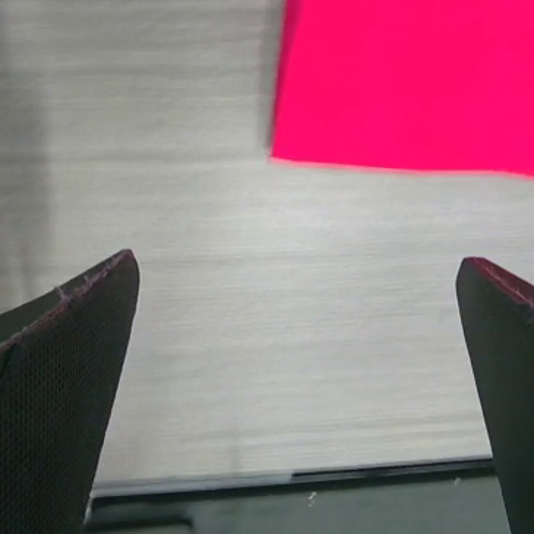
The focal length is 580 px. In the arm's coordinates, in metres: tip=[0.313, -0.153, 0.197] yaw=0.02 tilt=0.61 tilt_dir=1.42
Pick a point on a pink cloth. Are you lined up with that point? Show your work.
Pink cloth: pixel (511, 5)
Where the gripper would land if it went straight down: (269, 139)
Error right in the image: about 0.129 m
Error up in the image: about 0.071 m
Image right, in the arm's axes = (cos(yaw), sin(yaw)) = (cos(0.02), sin(0.02)) = (1.000, 0.020)
Image up, in the arm's axes = (-sin(yaw), cos(yaw)) = (-0.020, 1.000)
Move = error right * image right + error up * image up = 0.129 * (1.000, 0.020) + 0.071 * (-0.020, 1.000) = (0.128, 0.074) m
New position = tip + move = (0.313, -0.153) + (0.128, 0.074) = (0.441, -0.079) m
Distance to move = sqrt(0.128^2 + 0.074^2) = 0.148 m
Lined up (within 0.02 m)? 0.148 >= 0.02, so no
